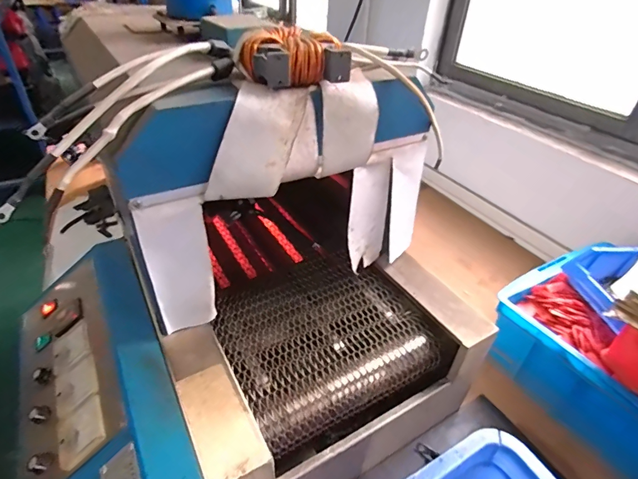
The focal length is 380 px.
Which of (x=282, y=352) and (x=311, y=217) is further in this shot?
(x=311, y=217)

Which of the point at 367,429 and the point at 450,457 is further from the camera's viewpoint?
the point at 367,429

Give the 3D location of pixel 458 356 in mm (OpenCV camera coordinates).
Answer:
(209, 175, 572)

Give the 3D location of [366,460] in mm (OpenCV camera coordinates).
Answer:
(76, 351, 607)

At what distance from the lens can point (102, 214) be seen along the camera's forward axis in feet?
3.955

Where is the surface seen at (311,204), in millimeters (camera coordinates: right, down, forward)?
(-16, -77, 836)

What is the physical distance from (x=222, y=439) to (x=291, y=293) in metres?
0.269

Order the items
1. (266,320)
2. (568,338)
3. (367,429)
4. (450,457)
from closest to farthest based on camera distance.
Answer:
(450,457) < (367,429) < (266,320) < (568,338)

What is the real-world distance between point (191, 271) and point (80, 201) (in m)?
0.932

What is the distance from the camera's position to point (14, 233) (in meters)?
2.028

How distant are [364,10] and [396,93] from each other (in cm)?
130.2

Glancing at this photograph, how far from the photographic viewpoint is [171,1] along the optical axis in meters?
0.692

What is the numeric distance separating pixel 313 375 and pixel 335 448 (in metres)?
0.098

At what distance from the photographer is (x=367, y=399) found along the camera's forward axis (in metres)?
0.548

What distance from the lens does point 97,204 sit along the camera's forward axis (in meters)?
1.196

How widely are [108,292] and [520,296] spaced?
2.433 feet

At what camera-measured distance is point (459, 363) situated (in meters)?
0.576

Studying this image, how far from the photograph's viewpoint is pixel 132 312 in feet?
1.805

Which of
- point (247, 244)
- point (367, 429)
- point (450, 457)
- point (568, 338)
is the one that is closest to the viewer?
point (450, 457)

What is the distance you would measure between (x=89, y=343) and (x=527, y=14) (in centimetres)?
147.7

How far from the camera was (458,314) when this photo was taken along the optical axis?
0.606m

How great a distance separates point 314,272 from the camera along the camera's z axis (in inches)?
27.74

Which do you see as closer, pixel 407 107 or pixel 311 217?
pixel 407 107
